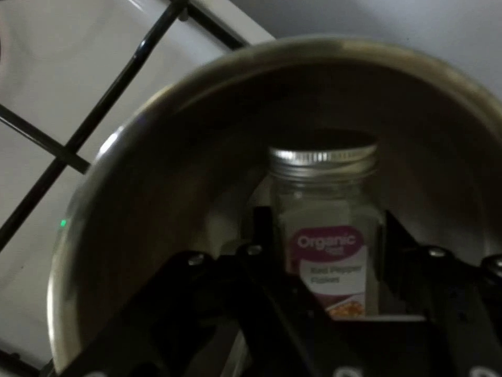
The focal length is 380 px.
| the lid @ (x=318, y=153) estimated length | 37 millimetres. |
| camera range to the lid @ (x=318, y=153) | 130 millimetres. |
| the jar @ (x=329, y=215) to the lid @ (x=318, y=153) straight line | 23 millimetres. |
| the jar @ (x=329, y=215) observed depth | 136 millimetres. |
